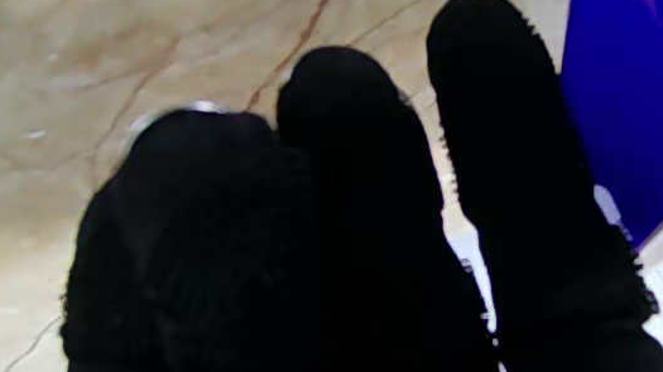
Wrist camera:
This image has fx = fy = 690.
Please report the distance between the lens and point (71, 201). ~18.8 centimetres
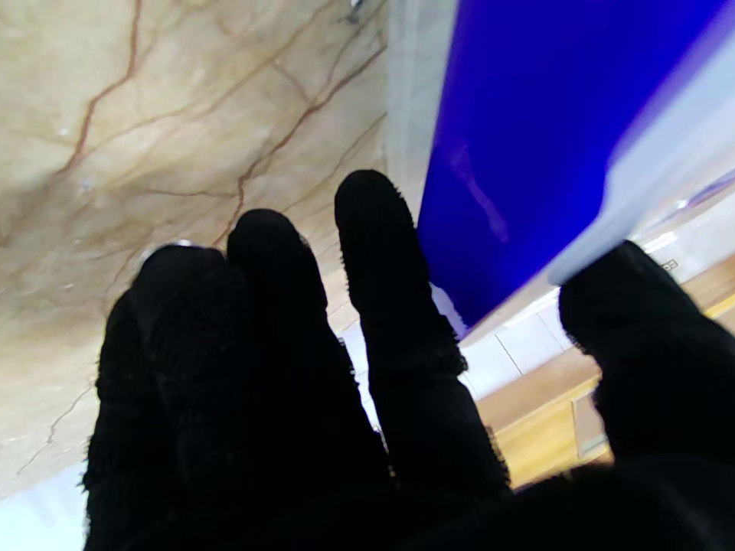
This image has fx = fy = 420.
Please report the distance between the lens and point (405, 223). ~10.6 centimetres
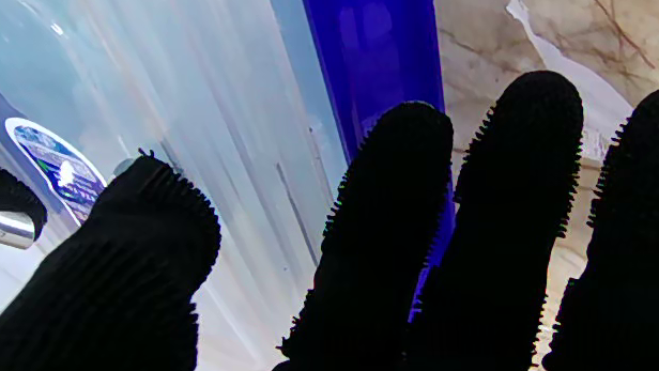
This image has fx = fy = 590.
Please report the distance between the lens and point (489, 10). ~13.7 centimetres
